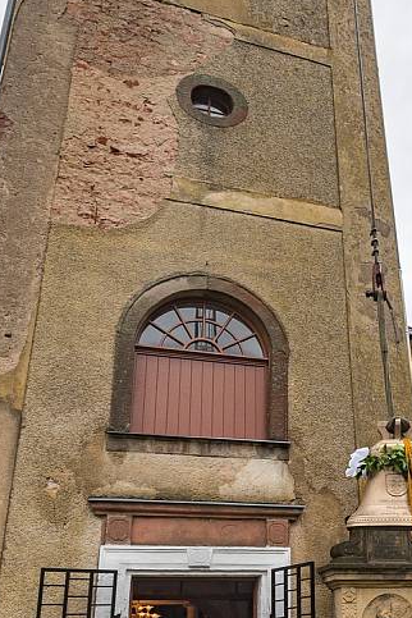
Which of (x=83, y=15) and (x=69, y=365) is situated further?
(x=83, y=15)

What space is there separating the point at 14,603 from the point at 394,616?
3.34 meters

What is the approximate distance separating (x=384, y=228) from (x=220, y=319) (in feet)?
8.86

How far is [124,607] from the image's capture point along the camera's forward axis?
6.71m

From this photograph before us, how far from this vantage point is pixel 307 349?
817 centimetres

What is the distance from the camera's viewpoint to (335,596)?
6774 millimetres

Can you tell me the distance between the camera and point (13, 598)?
6363 millimetres

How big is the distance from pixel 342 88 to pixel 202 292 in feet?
13.4

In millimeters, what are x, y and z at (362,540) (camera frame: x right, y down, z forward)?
(1471, 2153, 6899)

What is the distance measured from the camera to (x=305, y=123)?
952cm

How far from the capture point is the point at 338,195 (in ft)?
30.3

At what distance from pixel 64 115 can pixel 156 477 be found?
4242 millimetres

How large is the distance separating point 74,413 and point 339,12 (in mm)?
7450

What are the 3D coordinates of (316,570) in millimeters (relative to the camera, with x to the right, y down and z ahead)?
(1079, 2516, 7192)

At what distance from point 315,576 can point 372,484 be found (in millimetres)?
1058

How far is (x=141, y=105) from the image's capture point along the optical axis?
8.74m

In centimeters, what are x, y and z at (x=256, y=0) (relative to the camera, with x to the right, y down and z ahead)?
(74, -452, 1010)

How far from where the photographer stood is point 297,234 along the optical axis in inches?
344

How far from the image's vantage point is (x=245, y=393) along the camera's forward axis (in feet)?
25.9

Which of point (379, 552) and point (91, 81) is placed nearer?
point (379, 552)

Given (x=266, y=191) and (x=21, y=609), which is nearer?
(x=21, y=609)
